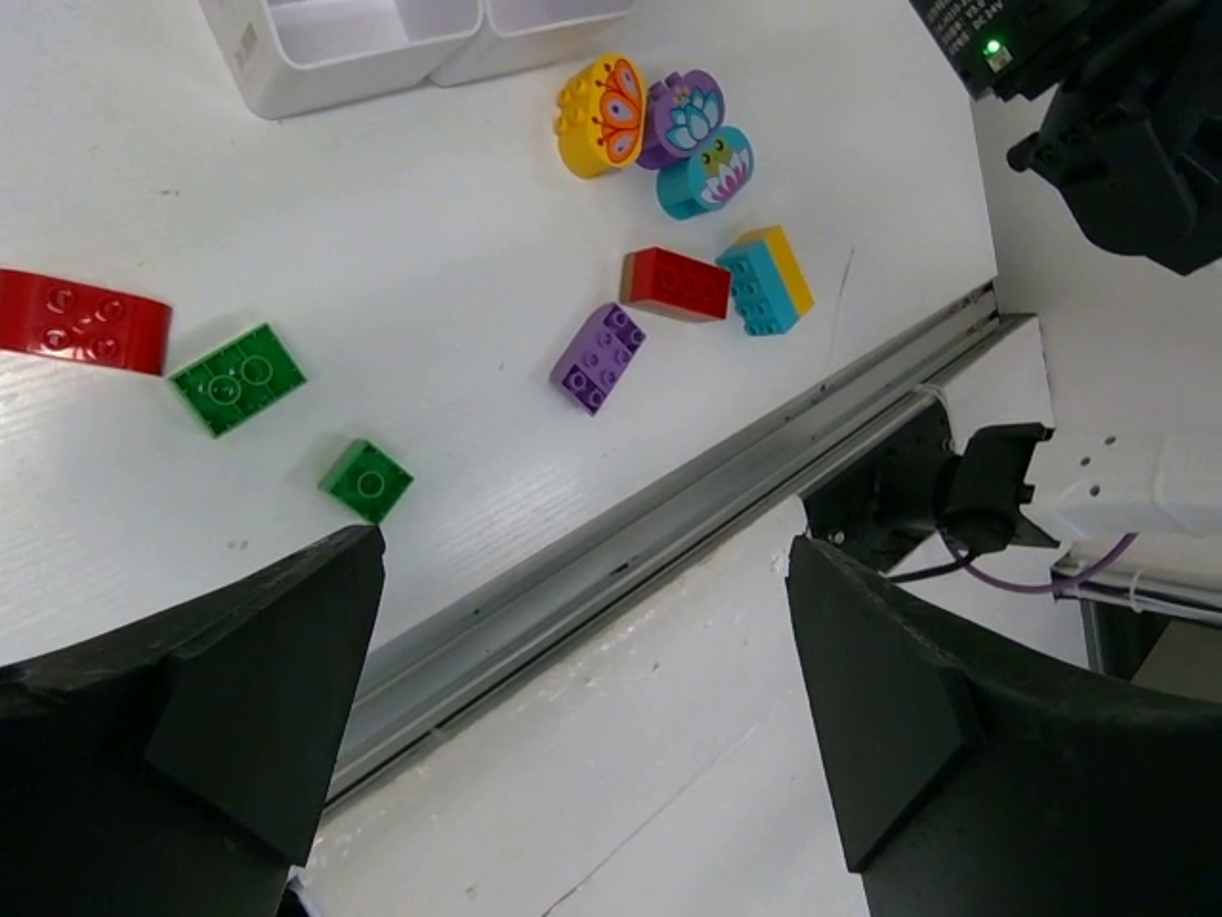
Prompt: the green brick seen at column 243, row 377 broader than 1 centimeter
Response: yes

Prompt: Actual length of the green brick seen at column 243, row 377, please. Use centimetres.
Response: around 4.5 centimeters

